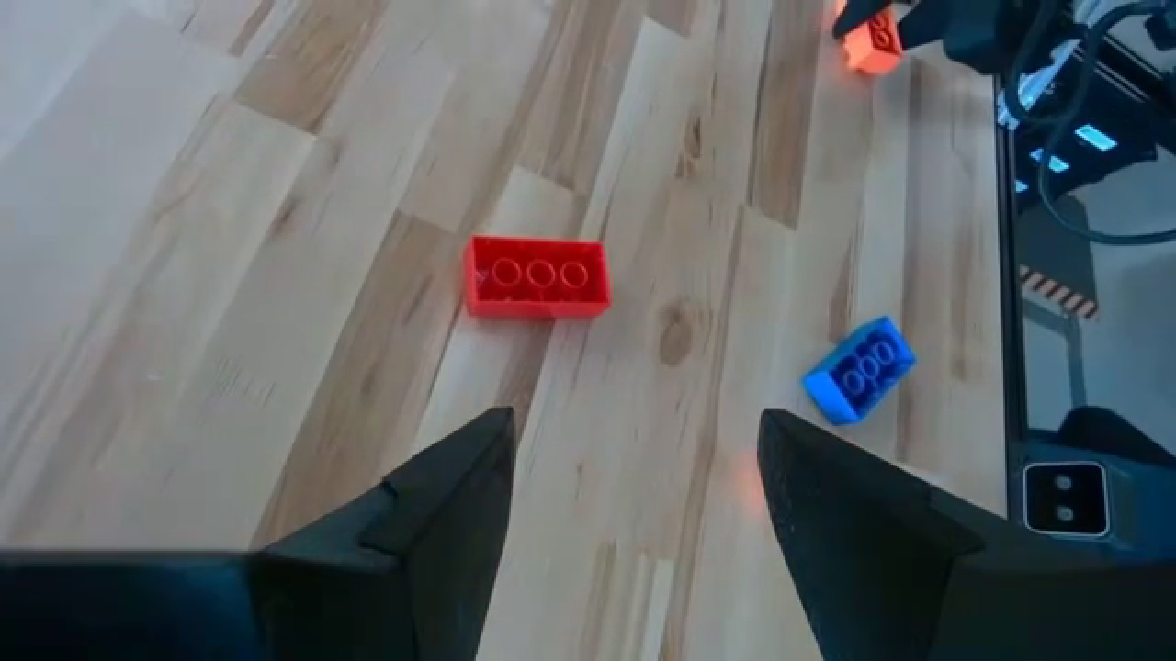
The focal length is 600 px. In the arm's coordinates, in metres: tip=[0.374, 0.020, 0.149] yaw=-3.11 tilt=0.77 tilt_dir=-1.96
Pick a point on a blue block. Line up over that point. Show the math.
Blue block: pixel (851, 379)
Where the gripper would land: (475, 501)
Error right in the image ~ 0.202 m
Error up in the image ~ 0.070 m
Image right, in the arm's axes = (cos(yaw), sin(yaw)) = (cos(-3.11), sin(-3.11)) = (-1.000, -0.032)
Image up, in the arm's axes = (-sin(yaw), cos(yaw)) = (0.032, -1.000)
Move = error right * image right + error up * image up = 0.202 * (-1.000, -0.032) + 0.070 * (0.032, -1.000) = (-0.200, -0.076) m
Goal = tip + move = (0.374, 0.020) + (-0.200, -0.076) = (0.174, -0.056) m
Length of the move = sqrt((-0.200)**2 + (-0.076)**2) = 0.214 m
Lined up already (within 0.02 m)? 0.214 >= 0.02, so no
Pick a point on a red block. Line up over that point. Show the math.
Red block: pixel (537, 278)
Where the gripper would land: (475, 501)
Error right in the image ~ 0.018 m
Error up in the image ~ 0.099 m
Image right, in the arm's axes = (cos(yaw), sin(yaw)) = (cos(-3.11), sin(-3.11)) = (-1.000, -0.032)
Image up, in the arm's axes = (-sin(yaw), cos(yaw)) = (0.032, -1.000)
Move = error right * image right + error up * image up = 0.018 * (-1.000, -0.032) + 0.099 * (0.032, -1.000) = (-0.015, -0.100) m
Goal = tip + move = (0.374, 0.020) + (-0.015, -0.100) = (0.359, -0.080) m
Length of the move = sqrt((-0.015)**2 + (-0.100)**2) = 0.101 m
Lined up already (within 0.02 m)? 0.101 >= 0.02, so no
